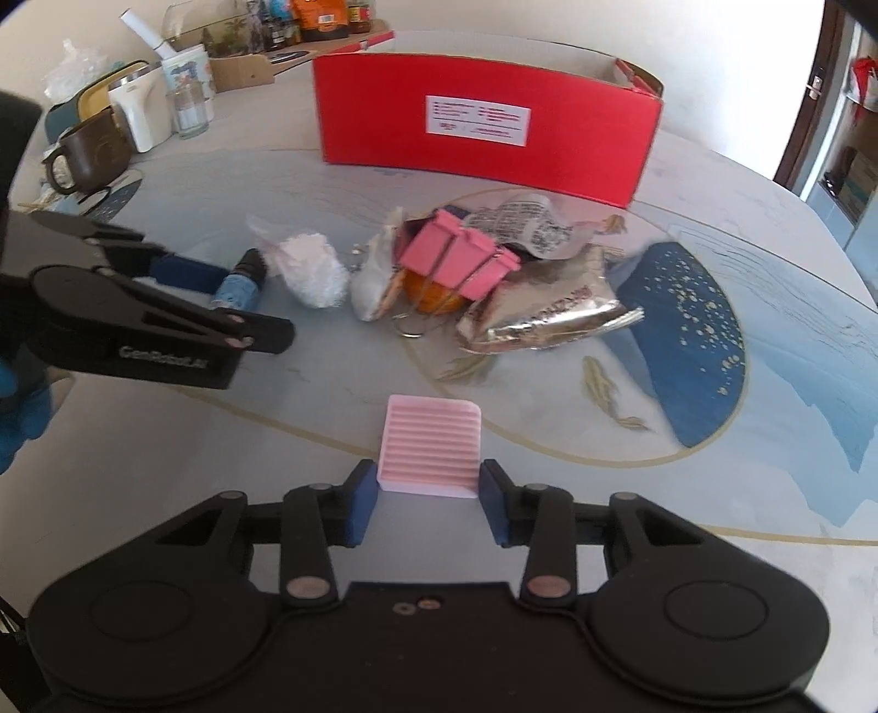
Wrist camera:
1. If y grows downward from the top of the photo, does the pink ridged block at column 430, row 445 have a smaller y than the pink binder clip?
no
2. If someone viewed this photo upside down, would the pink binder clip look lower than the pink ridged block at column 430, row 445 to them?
yes
